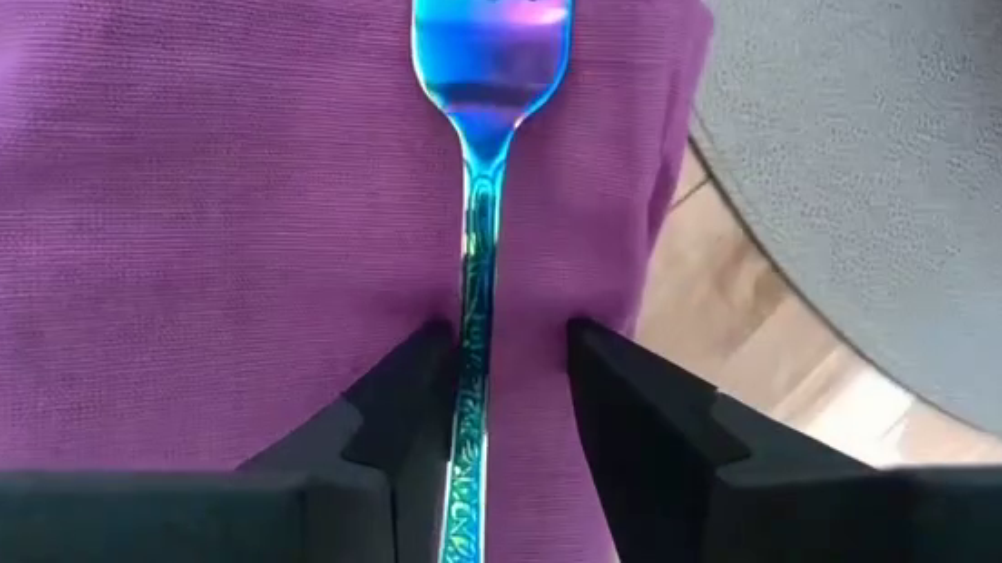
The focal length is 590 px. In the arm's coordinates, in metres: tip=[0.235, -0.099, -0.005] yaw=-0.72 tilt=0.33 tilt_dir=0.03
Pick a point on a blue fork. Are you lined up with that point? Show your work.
Blue fork: pixel (491, 42)
Where the gripper would land: (510, 344)
Gap right in the image ≈ -0.007 m
Gap up in the image ≈ 0.052 m
Image right, in the arm's axes = (cos(yaw), sin(yaw)) = (cos(-0.72), sin(-0.72)) = (0.752, -0.659)
Image up, in the arm's axes = (-sin(yaw), cos(yaw)) = (0.659, 0.752)
Move = gap right * image right + gap up * image up = -0.007 * (0.752, -0.659) + 0.052 * (0.659, 0.752) = (0.029, 0.044) m
New position = tip + move = (0.235, -0.099) + (0.029, 0.044) = (0.264, -0.055) m
Length of the move = sqrt(0.029^2 + 0.044^2) = 0.053 m
Lined up (within 0.02 m)? 0.053 >= 0.02, so no
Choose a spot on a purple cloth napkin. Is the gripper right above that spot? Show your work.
Purple cloth napkin: pixel (191, 209)
Where the gripper would land: (510, 344)
Gap right in the image ≈ -0.055 m
Gap up in the image ≈ 0.026 m
Image right, in the arm's axes = (cos(yaw), sin(yaw)) = (cos(-0.72), sin(-0.72)) = (0.752, -0.659)
Image up, in the arm's axes = (-sin(yaw), cos(yaw)) = (0.659, 0.752)
Move = gap right * image right + gap up * image up = -0.055 * (0.752, -0.659) + 0.026 * (0.659, 0.752) = (-0.024, 0.056) m
New position = tip + move = (0.235, -0.099) + (-0.024, 0.056) = (0.211, -0.043) m
Length of the move = sqrt((-0.024)^2 + 0.056^2) = 0.061 m
Lined up (within 0.02 m)? 0.061 >= 0.02, so no
